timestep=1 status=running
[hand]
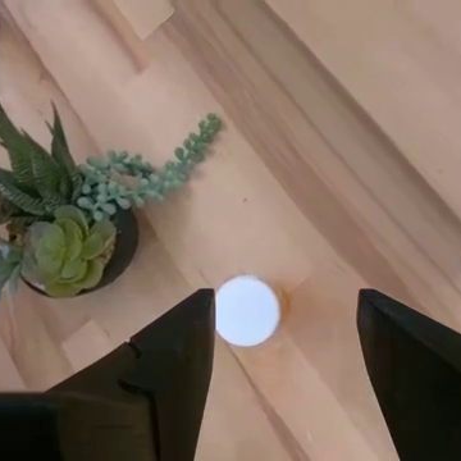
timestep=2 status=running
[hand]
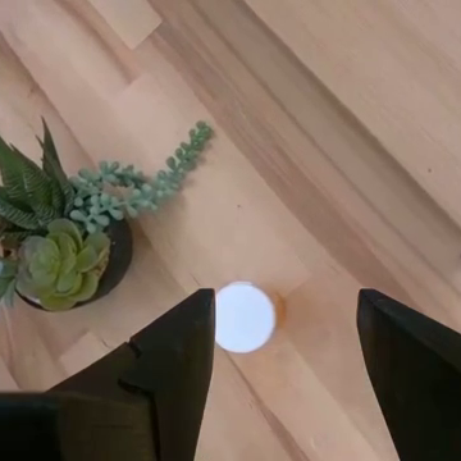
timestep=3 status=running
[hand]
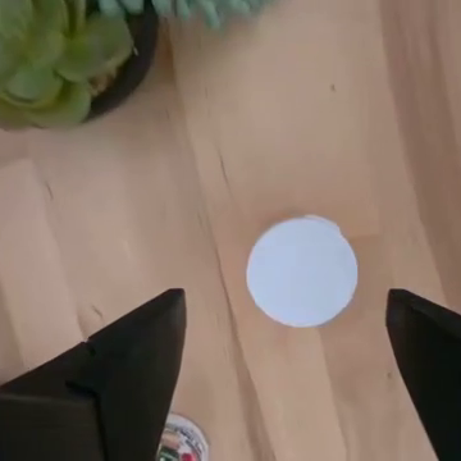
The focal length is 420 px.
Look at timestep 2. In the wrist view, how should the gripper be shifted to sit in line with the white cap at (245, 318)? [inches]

left 0.6 inches, down 3.5 inches

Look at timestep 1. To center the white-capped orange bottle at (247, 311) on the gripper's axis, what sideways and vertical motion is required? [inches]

left 0.6 inches, down 3.4 inches

